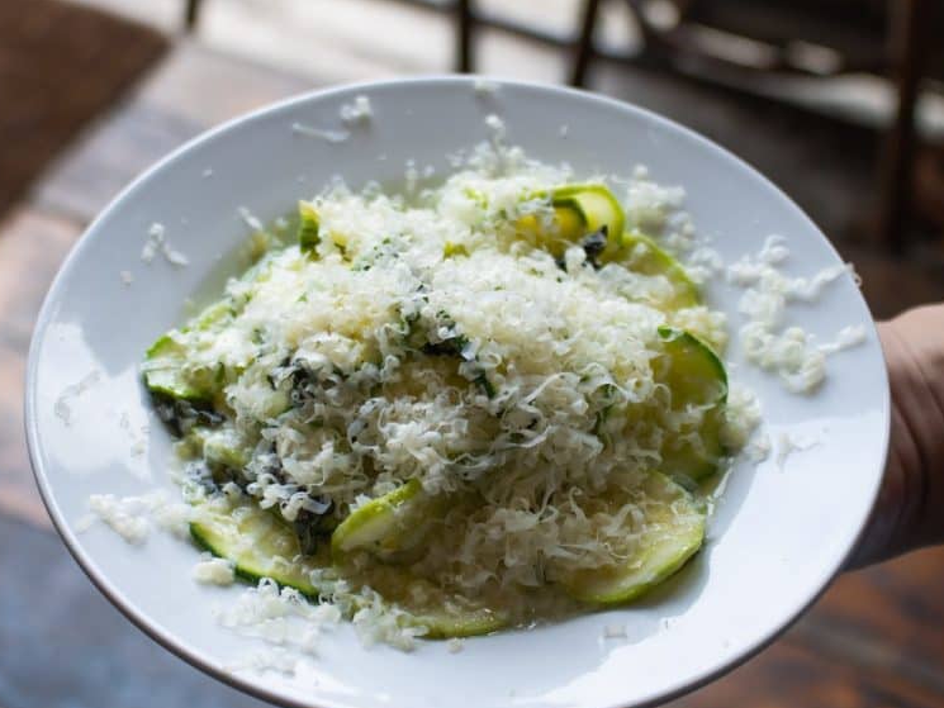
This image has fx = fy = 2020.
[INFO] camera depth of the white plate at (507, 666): 58.7 cm
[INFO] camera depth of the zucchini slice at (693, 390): 64.0 cm
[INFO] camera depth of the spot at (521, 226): 67.0 cm
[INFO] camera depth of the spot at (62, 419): 62.1 cm
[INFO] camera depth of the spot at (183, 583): 59.6 cm
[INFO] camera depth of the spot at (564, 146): 70.2 cm
